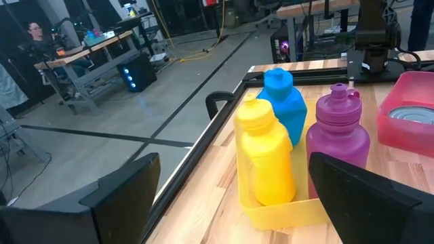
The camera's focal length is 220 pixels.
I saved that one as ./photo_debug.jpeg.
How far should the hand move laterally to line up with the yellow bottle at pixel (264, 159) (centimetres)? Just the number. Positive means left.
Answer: -5
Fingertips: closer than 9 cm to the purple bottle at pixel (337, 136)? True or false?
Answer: False.
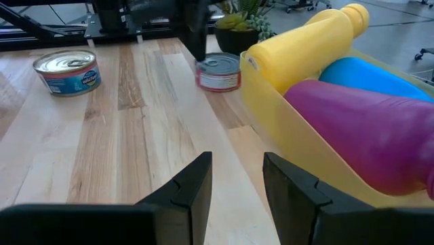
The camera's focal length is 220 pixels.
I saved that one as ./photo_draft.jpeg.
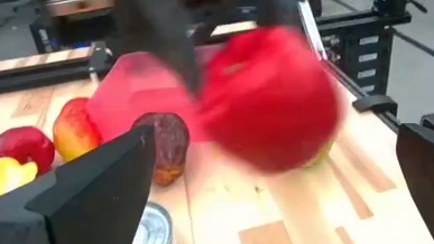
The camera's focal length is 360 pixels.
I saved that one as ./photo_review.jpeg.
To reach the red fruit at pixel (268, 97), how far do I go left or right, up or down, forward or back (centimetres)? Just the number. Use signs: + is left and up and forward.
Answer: +0, +0, +3
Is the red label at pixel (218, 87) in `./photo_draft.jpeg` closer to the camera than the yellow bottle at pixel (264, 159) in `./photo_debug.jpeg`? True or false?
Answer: False.
